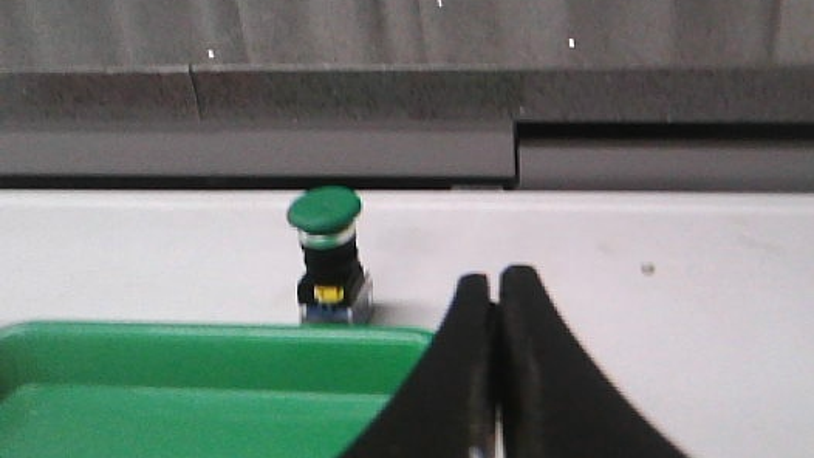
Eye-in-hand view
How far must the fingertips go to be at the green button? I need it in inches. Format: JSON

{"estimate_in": 11.3}

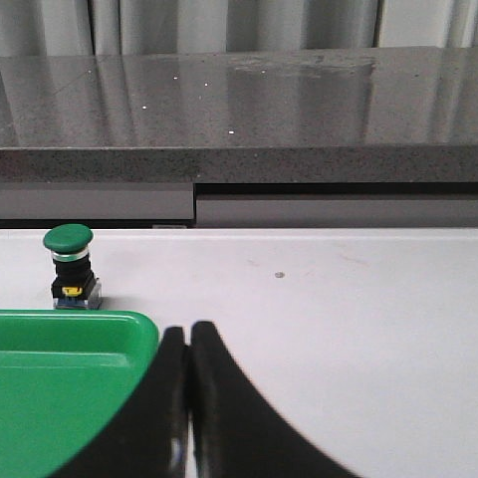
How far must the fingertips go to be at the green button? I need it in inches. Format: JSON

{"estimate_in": 11.3}

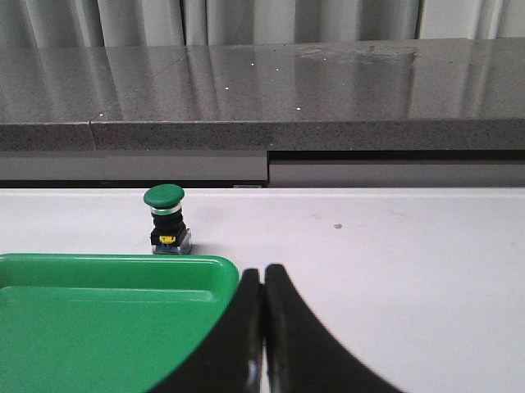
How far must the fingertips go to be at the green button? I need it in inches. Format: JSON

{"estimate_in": 11.3}

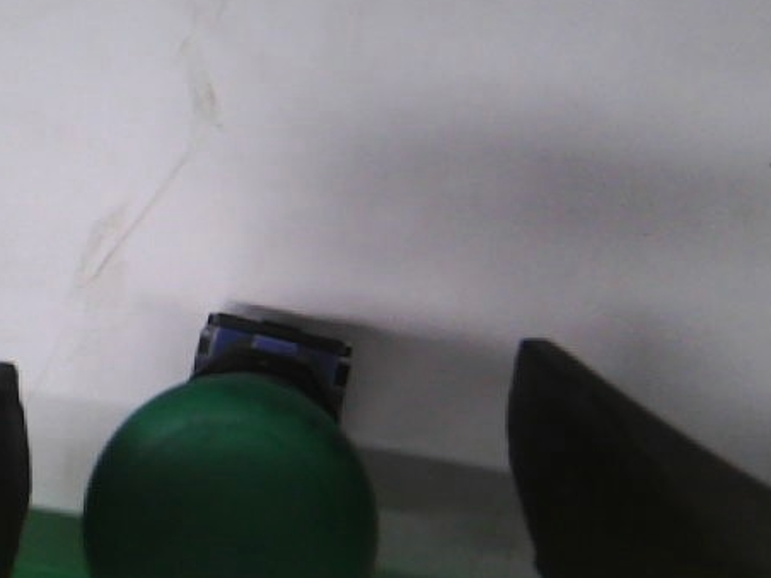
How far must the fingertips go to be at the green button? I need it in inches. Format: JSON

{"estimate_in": 0.8}

